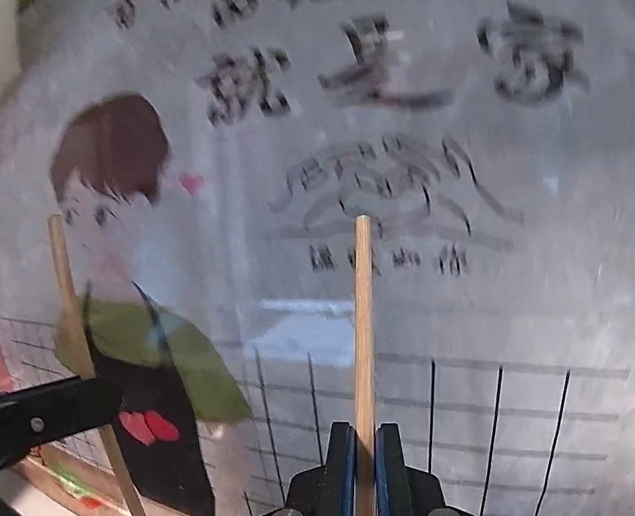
**Let me know the depth of the surface at (611,23). Round it.**
~6 inches

**please estimate depth for the surface at (440,382)
Round it.**
~9 inches

**Give the depth of the surface at (518,186) relative to the camera. Round it.**
~8 inches

**I'm trying to figure out how much farther back the surface at (89,51) is than the surface at (569,244). Any idea? Round it.**
~4 inches

**Distance of the surface at (369,41) from the lens? Round it.**
~9 inches

**Is the surface at (325,22) more than 4 inches from where the picture was taken? (yes/no)**
Yes

**Give me the direct distance from the surface at (369,41) to the surface at (440,382). Round it.**
~8 inches

**How far are the surface at (325,22) and the surface at (89,51) from each other? Round it.**
~9 inches

